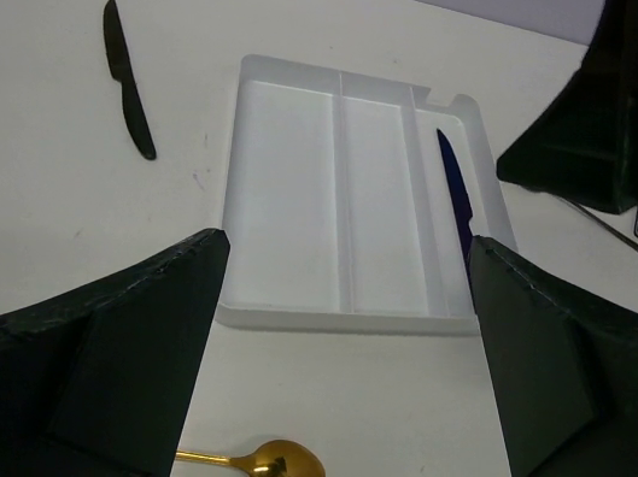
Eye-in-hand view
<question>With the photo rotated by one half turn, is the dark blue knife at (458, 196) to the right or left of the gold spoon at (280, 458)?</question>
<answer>Left</answer>
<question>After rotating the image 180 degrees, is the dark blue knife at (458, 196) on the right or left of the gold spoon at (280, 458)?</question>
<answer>Left</answer>
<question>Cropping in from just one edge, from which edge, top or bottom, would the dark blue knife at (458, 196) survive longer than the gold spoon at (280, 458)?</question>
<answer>Bottom</answer>
